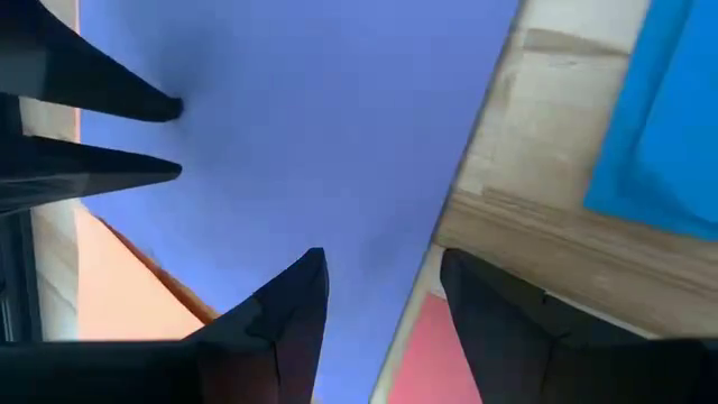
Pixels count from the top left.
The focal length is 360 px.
Input: Is the surface at (282, 104) further back in the scene than the surface at (209, 153)?
1: No
2: Yes
Output: 1
Input: distance from camera to the surface at (505, 102)?
1: 93 millimeters
2: 149 millimeters
3: 58 millimeters
4: 238 millimeters
Output: 1
Input: Is the surface at (616, 126) nearer to the camera than the surface at (72, 49), or the other way round?
1: the surface at (616, 126)
2: the surface at (72, 49)
Output: 1
Input: Distance from the surface at (72, 49) to the surface at (282, 104)?
1: 91 millimeters
2: 54 millimeters
3: 19 millimeters
4: 32 millimeters
Output: 1
Input: Checking: how far is the surface at (607, 136) from my camera right now?
1: 41 millimeters
2: 82 millimeters
Output: 2
